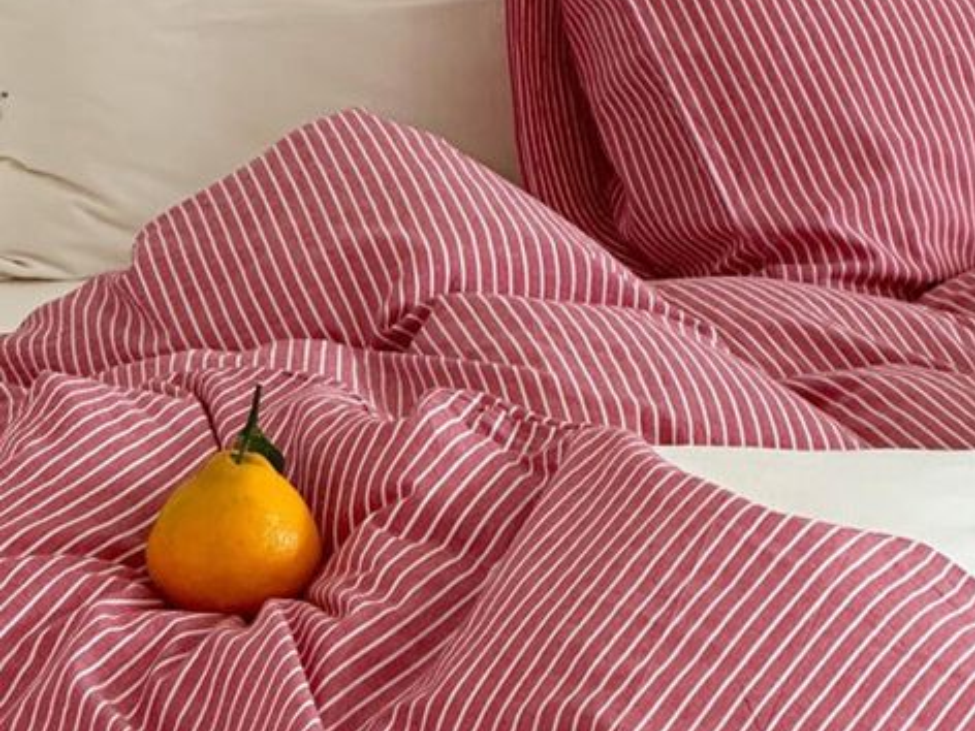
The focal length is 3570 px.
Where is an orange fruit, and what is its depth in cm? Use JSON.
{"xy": [234, 531], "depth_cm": 185.2}
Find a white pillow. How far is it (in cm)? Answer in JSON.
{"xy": [942, 504], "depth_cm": 180.5}
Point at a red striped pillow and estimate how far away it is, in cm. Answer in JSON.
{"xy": [895, 11], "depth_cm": 243.0}
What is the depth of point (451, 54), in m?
2.560
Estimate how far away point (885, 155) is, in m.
2.395
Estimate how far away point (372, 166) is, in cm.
219.3
